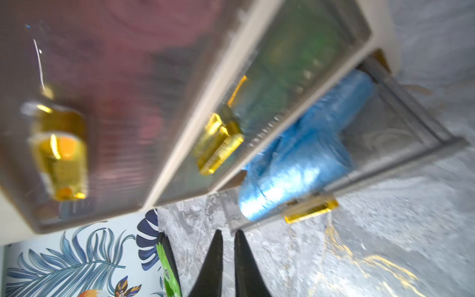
To point my fingers straight at the blue rolls at pixel 295,159, up or down in my image? Up.
I'd like to know the vertical offset, gripper frame, from my fingers' line to the top drawer at pixel 102,89. Up by 7.6 centimetres.
Would lining up on the top drawer at pixel 102,89 mean heading right? No.
I need to center on the blue rolls at pixel 295,159. Shift left or right? Right.
Question for the scene: gripper goes 6 centimetres ahead in its facing direction — is the blue rolls at pixel 295,159 still beyond it? No.
